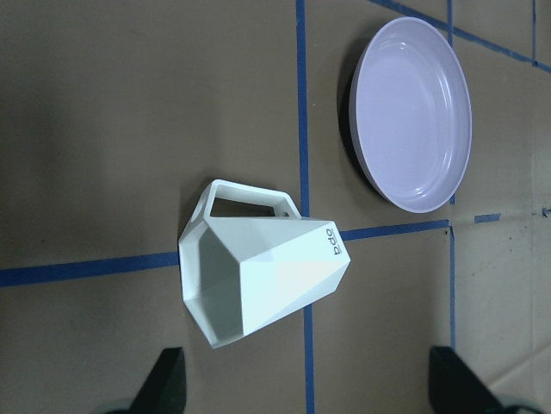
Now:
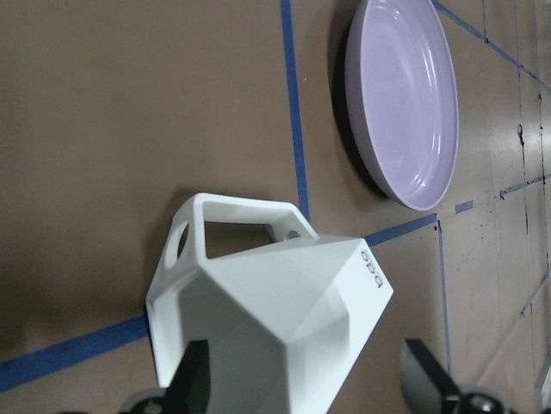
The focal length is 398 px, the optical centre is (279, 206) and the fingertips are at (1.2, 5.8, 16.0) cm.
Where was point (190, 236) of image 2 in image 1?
[205, 204]
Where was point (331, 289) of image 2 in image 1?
[288, 244]
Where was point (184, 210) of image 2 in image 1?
[207, 189]
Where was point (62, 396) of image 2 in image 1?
[124, 288]
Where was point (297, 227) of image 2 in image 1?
[288, 209]
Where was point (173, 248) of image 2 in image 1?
[197, 212]
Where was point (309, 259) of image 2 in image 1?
[280, 225]
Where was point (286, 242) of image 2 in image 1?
[274, 217]
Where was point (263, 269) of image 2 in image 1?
[244, 226]
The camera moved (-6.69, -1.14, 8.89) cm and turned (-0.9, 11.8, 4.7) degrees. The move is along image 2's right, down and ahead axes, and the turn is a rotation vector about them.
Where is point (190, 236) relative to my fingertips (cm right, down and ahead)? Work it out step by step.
In image 1: (205, 204)
Lens distortion: small
Without the rotation = (205, 204) rotated by (0.9, -11.8, -4.7) degrees = (115, 207)
Shift in x = 115 - 190 = -75 px
Pixels from centre = 115 - 279 = -164 px
Depth = (focal length * move right - pixels from centre * move ahead) / shift = (398 * (-6.69) - (-164) * 8.89) / (-75) = (-2662.62 - (-1457.96)) / (-75) = -1204.66 / (-75) = 16.1 cm
Right of the camera = (x - centre x) * depth / focal length = (190 - 279) * 16.1 / 398 = -3.6 cm
Down from the camera = (y - centre y) * depth / focal length = (236 - 206) * 16.1 / 398 = 1.2 cm
Offset = (right, down, depth) - fingertips = (-3.6, 1.2, 16.1) - (1.2, 5.8, 16.0) = (-4.8, -4.6, 0.1) cm
Would the fingertips close on that exact spot? no
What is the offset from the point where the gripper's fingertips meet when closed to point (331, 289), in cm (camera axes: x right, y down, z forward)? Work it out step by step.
In image 1: (288, 244)
Lens distortion: small
Without the rotation = (288, 244) rotated by (0.9, -11.8, -4.7) degrees = (208, 241)
Shift in x = 208 - 331 = -123 px
Pixels from centre = 208 - 279 = -71 px
Depth = (focal length * move right - pixels from centre * move ahead) / shift = (398 * (-6.69) - (-71) * 8.89) / (-123) = (-2662.62 - (-631.19)) / (-123) = -2031.43 / (-123) = 16.5 cm
Right of the camera = (x - centre x) * depth / focal length = (331 - 279) * 16.5 / 398 = 2.2 cm
Down from the camera = (y - centre y) * depth / focal length = (289 - 206) * 16.5 / 398 = 3.4 cm
Offset = (right, down, depth) - fingertips = (2.2, 3.4, 16.5) - (1.2, 5.8, 16.0) = (1.0, -2.4, 0.5) cm
Would the fingertips close on that exact spot? no
